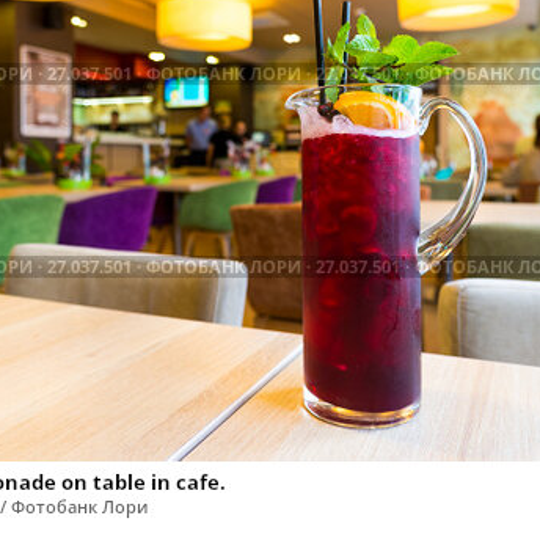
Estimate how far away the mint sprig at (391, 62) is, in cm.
51.1
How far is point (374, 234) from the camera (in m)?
0.51
